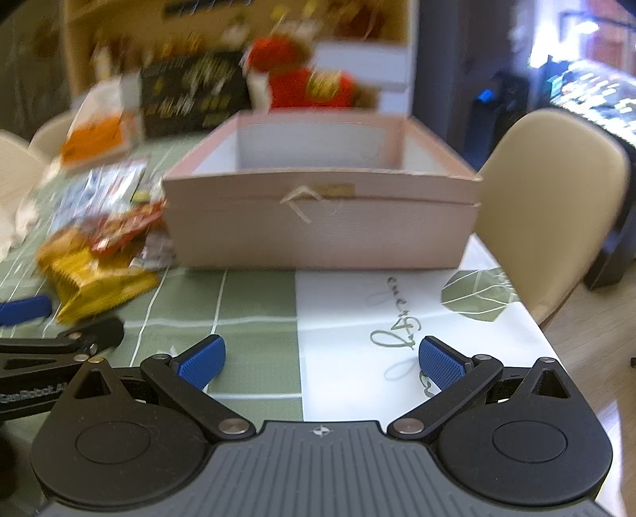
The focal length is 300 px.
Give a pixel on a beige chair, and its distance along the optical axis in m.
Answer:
[549, 199], 0.494 m

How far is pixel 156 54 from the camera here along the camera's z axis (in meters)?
1.028

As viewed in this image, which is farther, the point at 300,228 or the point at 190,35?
the point at 190,35

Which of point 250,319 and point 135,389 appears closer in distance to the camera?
point 135,389

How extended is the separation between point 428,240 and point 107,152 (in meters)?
0.557

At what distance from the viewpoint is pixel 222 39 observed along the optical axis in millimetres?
1060

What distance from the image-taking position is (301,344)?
149 millimetres

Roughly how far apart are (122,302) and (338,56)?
1288 mm

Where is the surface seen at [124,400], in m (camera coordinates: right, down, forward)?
(-0.048, 0.032, 0.056)

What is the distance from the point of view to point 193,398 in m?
0.064

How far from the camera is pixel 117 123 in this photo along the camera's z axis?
399mm

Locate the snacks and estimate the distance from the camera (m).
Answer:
[95,278], 0.153 m

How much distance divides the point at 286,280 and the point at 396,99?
131.4cm

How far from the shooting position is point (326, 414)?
11.9 cm

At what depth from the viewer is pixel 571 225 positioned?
43.1 centimetres

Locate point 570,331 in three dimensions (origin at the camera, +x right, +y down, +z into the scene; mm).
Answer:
(1226, 308, 1050)

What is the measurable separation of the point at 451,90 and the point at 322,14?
189.5cm

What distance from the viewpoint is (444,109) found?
256.6 centimetres

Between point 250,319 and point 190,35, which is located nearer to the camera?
point 250,319

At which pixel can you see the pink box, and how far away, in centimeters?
(318, 223), 16.0 centimeters
